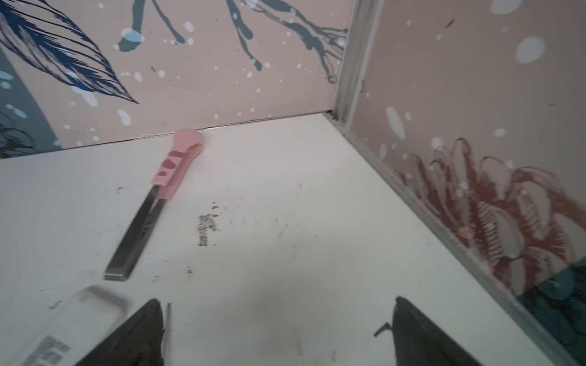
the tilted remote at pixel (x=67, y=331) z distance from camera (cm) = 18.8
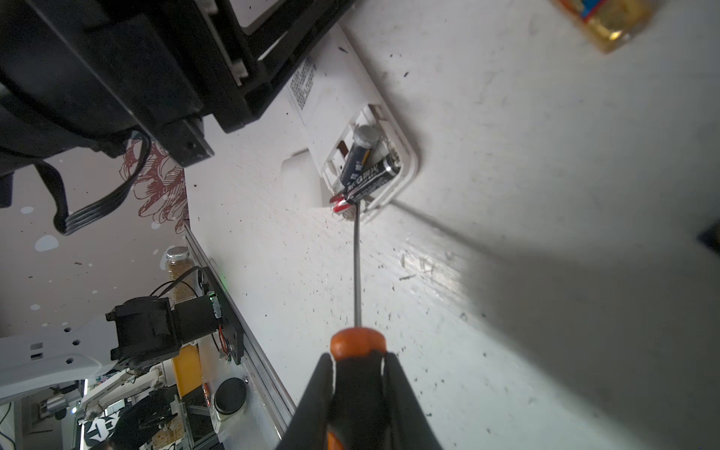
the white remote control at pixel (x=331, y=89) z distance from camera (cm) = 12.7
